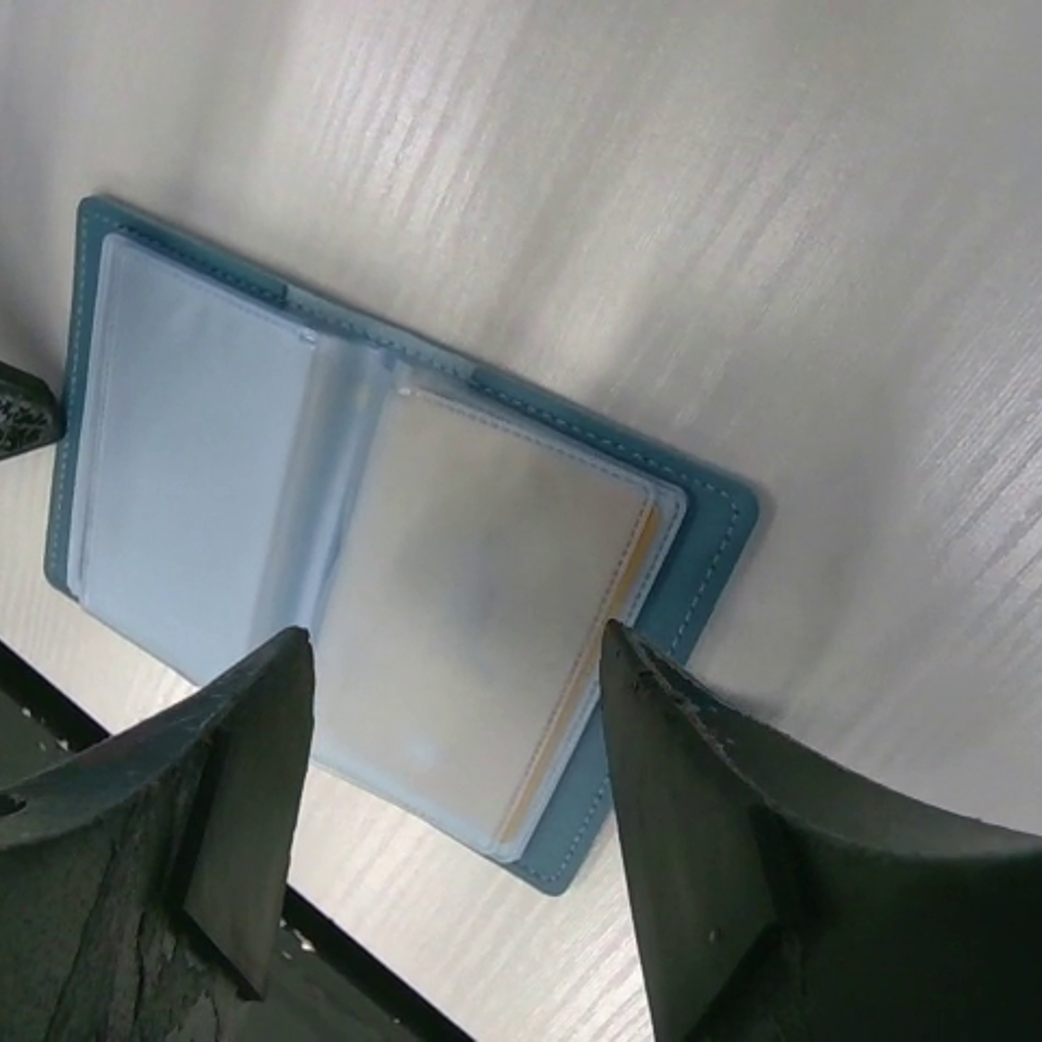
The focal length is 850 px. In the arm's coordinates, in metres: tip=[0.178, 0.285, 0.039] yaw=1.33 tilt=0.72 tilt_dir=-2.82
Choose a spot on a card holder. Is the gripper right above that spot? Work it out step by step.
Card holder: pixel (274, 461)
Where the gripper would land: (510, 600)
Error right in the image ≈ -0.053 m
Error up in the image ≈ 0.024 m
Image right, in the arm's axes = (cos(yaw), sin(yaw)) = (cos(1.33), sin(1.33)) = (0.238, 0.971)
Image up, in the arm's axes = (-sin(yaw), cos(yaw)) = (-0.971, 0.238)
Move = error right × image right + error up × image up = -0.053 × (0.238, 0.971) + 0.024 × (-0.971, 0.238) = (-0.036, -0.046) m
New position = tip + move = (0.178, 0.285) + (-0.036, -0.046) = (0.142, 0.239) m
Length of the move = √((-0.036)² + (-0.046)²) = 0.058 m
Lined up (within 0.02 m)? 0.058 ≥ 0.02, so no
